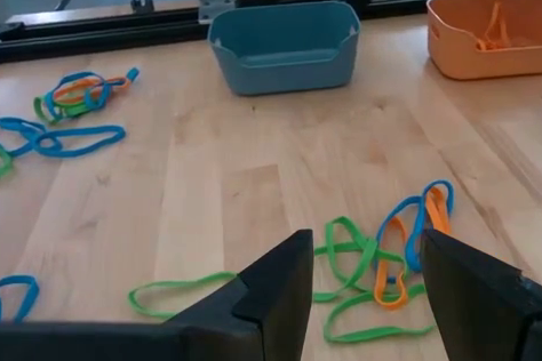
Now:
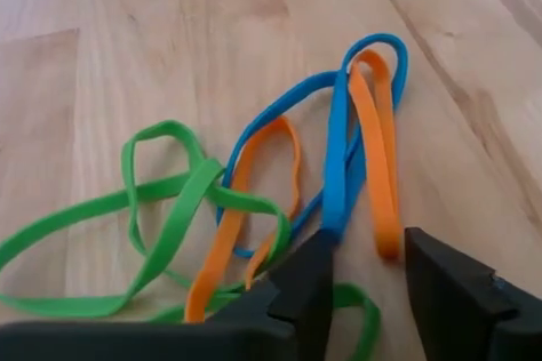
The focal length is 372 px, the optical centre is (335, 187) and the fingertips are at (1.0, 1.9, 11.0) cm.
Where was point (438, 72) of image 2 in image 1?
[469, 197]
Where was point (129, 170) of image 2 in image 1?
[330, 237]
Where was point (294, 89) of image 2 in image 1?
[399, 204]
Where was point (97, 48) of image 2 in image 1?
[289, 176]
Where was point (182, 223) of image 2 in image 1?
[362, 260]
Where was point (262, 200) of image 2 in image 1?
[396, 256]
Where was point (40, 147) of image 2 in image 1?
[272, 225]
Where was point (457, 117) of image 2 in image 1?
[480, 221]
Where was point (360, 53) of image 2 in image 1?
[431, 189]
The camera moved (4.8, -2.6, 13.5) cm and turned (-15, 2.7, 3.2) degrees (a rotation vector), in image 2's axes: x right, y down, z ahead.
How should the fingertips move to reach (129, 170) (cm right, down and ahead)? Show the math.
Same point in image 1: (330, 237)
Lens distortion: small
Without the rotation = (330, 237) rotated by (15, -2.7, -3.2) degrees = (312, 140)
Parallax in x = 312 - 129 = 183 px
Pixels from centre = 312 - 335 = -23 px
Depth = (focal length × move right - pixels from centre × move ahead) / parallax = (372 × 4.8 - (-23) × 13.5) / 183 = (1785.6 - (-310.5)) / 183 = 2096.1 / 183 = 11.5 cm
Right of the camera = (x - centre x) × depth / focal length = (129 - 335) × 11.5 / 372 = -6.4 cm
Down from the camera = (y - centre y) × depth / focal length = (170 - 187) × 11.5 / 372 = -0.5 cm
From the fingertips = (right, down, depth) - fingertips = (-6.4, -0.5, 11.5) - (1.0, 1.9, 11.0) = (-7.4, -2.4, 0.5) cm
Between the fingers? no
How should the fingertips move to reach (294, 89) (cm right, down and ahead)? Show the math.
Same point in image 1: (399, 204)
Lens distortion: small
Without the rotation = (399, 204) rotated by (15, -2.7, -3.2) degrees = (380, 102)
Parallax in x = 380 - 294 = 86 px
Pixels from centre = 380 - 335 = 45 px
Depth = (focal length × move right - pixels from centre × move ahead) / parallax = (372 × 4.8 - 45 × 13.5) / 86 = (1785.6 - 607.5) / 86 = 1178.1 / 86 = 13.7 cm
Right of the camera = (x - centre x) × depth / focal length = (294 - 335) × 13.7 / 372 = -1.5 cm
Down from the camera = (y - centre y) × depth / focal length = (89 - 187) × 13.7 / 372 = -3.6 cm
From the fingertips = (right, down, depth) - fingertips = (-1.5, -3.6, 13.7) - (1.0, 1.9, 11.0) = (-2.5, -5.5, 2.7) cm
Between the fingers? no
